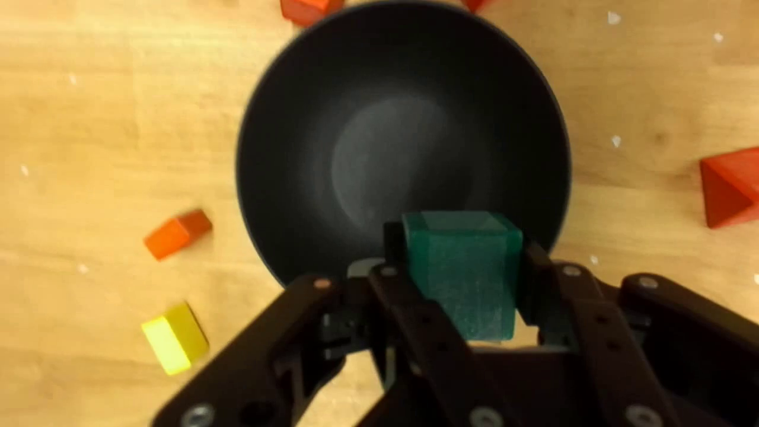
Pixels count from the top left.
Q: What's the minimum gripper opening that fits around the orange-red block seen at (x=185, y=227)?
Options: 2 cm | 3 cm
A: 2 cm
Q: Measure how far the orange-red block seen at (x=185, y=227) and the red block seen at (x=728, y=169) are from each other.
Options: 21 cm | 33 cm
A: 33 cm
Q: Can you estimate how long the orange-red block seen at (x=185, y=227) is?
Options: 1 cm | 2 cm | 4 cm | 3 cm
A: 4 cm
